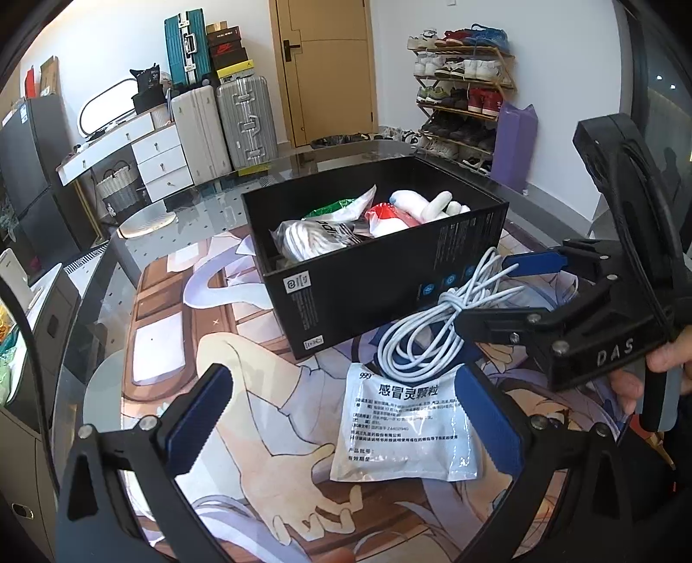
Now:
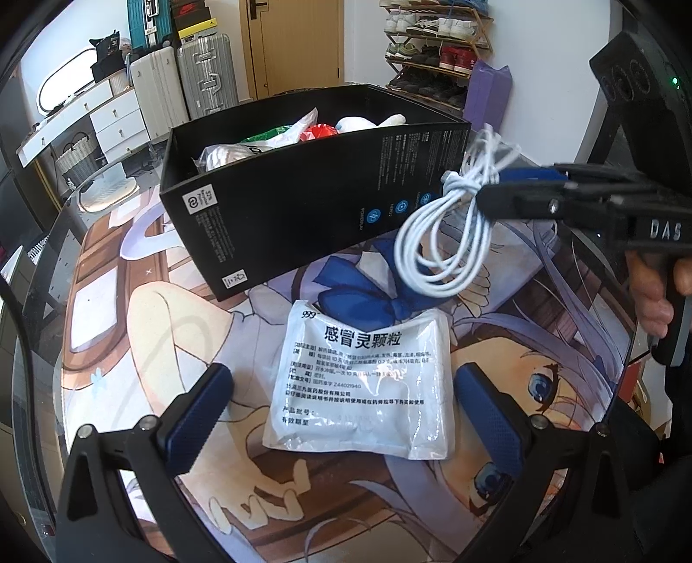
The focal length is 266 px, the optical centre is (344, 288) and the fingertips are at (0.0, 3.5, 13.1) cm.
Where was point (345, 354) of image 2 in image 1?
[395, 405]
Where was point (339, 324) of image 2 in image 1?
[390, 382]
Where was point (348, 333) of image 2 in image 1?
[398, 389]
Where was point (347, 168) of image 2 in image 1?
[412, 254]
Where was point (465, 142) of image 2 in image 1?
[502, 220]
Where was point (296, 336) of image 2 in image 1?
[356, 393]
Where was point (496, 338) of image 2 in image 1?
[517, 389]
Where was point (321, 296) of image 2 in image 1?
[376, 356]
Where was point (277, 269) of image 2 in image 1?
[346, 335]
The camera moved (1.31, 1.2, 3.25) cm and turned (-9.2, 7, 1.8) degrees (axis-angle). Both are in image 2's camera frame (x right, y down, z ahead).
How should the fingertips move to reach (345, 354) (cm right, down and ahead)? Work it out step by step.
Match in image 1: (395, 405)
Lens distortion: too large to triangulate
Estimated depth ≈ 11.5 cm
Right of the camera = (x - centre x) * depth / focal length = (345 - 344) * 11.5 / 266 = 0.0 cm
Down from the camera = (y - centre y) * depth / focal length = (354 - 288) * 11.5 / 266 = 2.9 cm
From the fingertips = (right, down, depth) - fingertips = (0.0, 2.9, 11.5) - (0.0, 3.5, 13.1) = (0.0, -0.6, -1.6) cm
Between the fingers? yes
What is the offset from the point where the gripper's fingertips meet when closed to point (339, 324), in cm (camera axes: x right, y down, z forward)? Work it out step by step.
Match in image 1: (390, 382)
Lens distortion: too large to triangulate
Estimated depth ≈ 11.9 cm
Right of the camera = (x - centre x) * depth / focal length = (339 - 344) * 11.9 / 266 = -0.2 cm
Down from the camera = (y - centre y) * depth / focal length = (324 - 288) * 11.9 / 266 = 1.6 cm
From the fingertips = (right, down, depth) - fingertips = (-0.2, 1.6, 11.9) - (0.0, 3.5, 13.1) = (-0.2, -1.9, -1.2) cm
Between the fingers? no
